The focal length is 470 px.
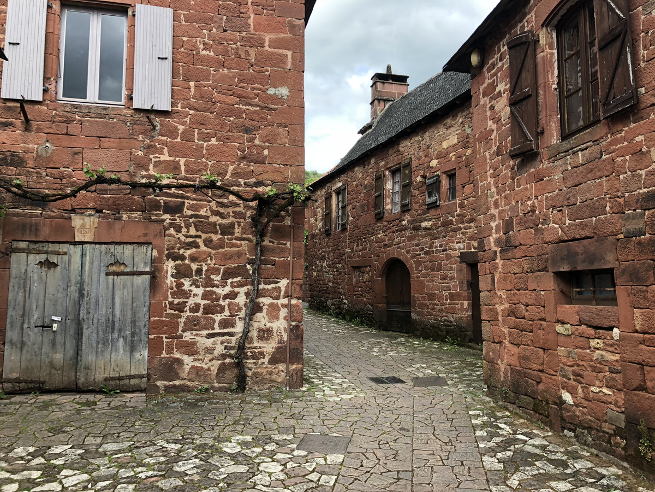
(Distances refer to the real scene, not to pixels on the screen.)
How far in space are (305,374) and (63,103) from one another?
4922 mm

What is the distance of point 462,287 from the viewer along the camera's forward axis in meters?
10.3

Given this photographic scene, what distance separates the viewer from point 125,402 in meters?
5.55

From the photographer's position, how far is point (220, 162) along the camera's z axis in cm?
626

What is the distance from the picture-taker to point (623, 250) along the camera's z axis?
3.93m

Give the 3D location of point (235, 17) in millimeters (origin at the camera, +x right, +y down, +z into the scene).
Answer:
(-1242, -3076, 6398)

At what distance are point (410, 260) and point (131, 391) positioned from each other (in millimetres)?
7786

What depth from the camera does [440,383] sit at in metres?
6.88

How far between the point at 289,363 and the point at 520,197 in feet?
11.6

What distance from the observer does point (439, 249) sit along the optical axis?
11062 millimetres

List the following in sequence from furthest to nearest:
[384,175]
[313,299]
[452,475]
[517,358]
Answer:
[313,299] → [384,175] → [517,358] → [452,475]

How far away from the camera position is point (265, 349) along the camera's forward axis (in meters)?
6.20

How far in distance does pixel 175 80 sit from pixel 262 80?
44.5 inches

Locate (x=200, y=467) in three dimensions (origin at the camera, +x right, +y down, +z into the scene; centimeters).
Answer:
(-102, 177, 380)

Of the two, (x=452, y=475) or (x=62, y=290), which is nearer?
(x=452, y=475)

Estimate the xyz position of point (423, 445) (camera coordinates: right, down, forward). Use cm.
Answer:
(90, 186, 443)

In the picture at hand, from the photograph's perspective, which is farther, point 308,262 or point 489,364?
point 308,262

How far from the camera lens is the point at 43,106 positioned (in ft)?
19.0

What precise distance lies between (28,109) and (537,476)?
663cm

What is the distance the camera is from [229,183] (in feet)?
20.5

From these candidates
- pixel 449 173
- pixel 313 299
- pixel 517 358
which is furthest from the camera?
pixel 313 299

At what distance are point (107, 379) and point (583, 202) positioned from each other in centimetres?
568

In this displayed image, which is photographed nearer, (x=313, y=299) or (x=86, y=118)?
(x=86, y=118)
